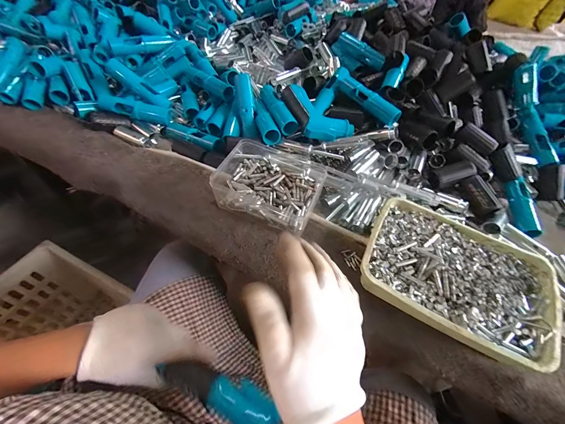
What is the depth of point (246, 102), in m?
0.459
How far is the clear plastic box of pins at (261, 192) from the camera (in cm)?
40.6
